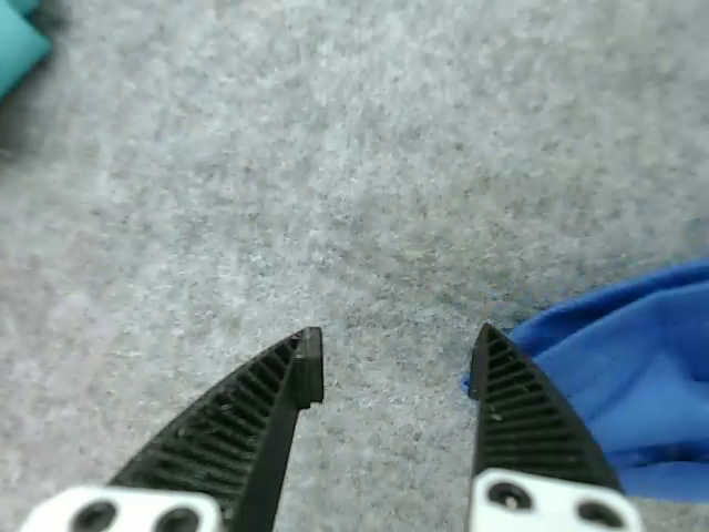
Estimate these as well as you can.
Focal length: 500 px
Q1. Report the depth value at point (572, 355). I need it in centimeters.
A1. 13.1

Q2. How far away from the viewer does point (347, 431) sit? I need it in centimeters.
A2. 15.1

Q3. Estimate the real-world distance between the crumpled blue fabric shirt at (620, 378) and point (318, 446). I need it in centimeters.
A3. 8.6

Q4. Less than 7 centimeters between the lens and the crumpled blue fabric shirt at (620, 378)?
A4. no

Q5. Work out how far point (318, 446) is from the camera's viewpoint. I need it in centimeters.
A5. 15.2

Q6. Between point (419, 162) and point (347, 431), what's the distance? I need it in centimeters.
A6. 8.2

